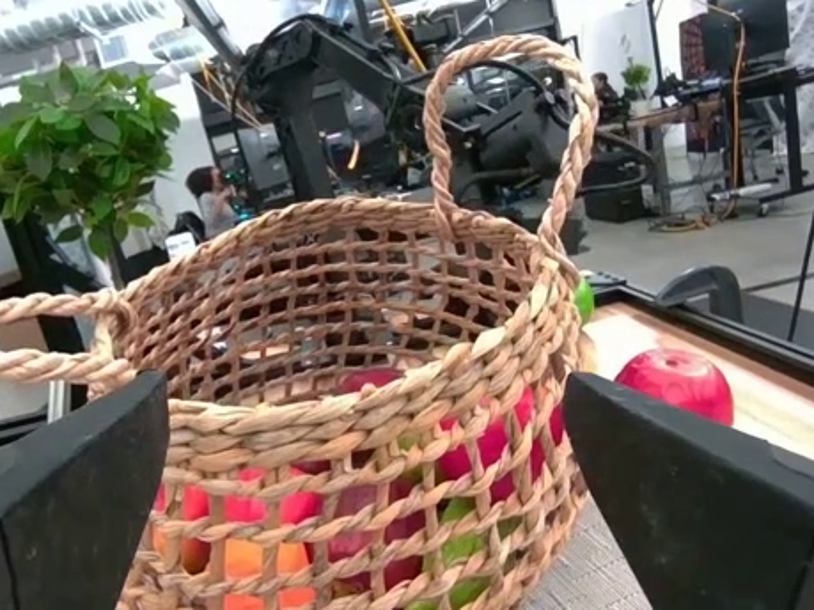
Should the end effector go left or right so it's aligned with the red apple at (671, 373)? Right.
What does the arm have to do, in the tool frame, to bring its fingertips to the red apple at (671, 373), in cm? Right 23.2 centimeters, down 13.5 centimeters, forward 25.8 centimeters.
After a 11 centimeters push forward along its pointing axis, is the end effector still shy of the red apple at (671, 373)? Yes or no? Yes.
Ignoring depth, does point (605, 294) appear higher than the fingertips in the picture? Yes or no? Yes.
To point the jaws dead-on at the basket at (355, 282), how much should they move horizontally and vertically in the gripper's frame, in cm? Right 1.5 centimeters, down 10.4 centimeters.
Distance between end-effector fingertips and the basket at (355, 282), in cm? Around 37.5 centimeters.
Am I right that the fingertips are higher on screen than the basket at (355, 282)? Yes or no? No.
